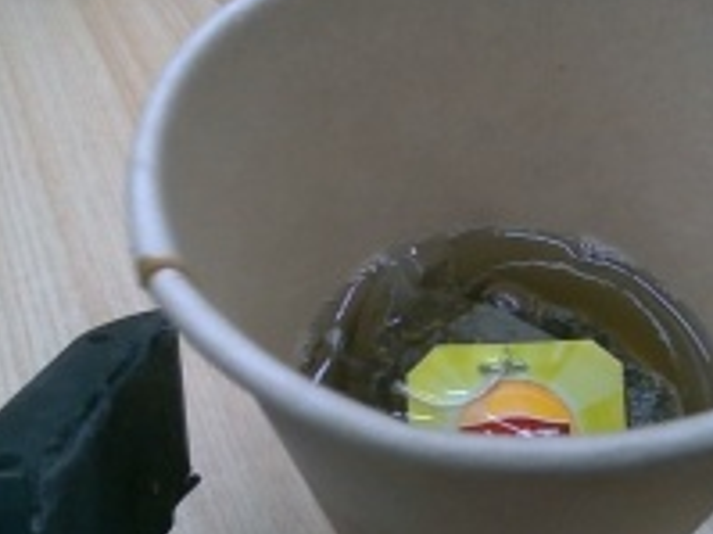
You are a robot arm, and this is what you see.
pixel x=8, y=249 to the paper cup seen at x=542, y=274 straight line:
13.0 cm
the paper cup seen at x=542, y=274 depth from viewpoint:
9.8 cm
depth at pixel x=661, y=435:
4.4 cm
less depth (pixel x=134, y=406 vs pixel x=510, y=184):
Pixel x=134, y=406
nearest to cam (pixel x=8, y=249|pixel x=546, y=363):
Pixel x=546, y=363
